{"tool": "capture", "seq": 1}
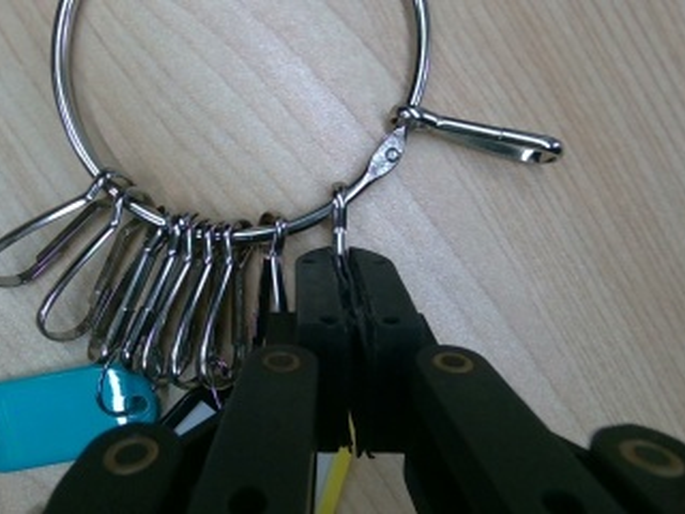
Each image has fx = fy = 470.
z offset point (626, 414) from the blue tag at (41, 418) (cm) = 2.3
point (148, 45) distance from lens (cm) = 10.4
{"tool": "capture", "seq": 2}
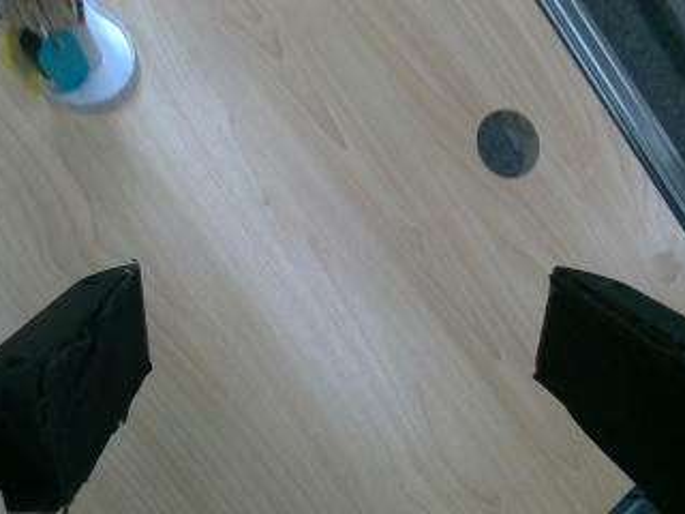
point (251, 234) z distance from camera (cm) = 28.3
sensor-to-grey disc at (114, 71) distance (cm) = 25.4
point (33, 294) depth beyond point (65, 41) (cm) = 4.0
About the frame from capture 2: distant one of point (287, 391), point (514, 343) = point (514, 343)
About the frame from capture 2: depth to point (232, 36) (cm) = 28.7
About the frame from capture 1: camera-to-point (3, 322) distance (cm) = 10.1
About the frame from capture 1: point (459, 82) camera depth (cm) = 11.4
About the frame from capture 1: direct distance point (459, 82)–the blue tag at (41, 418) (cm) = 12.5
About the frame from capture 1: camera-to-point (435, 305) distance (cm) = 11.6
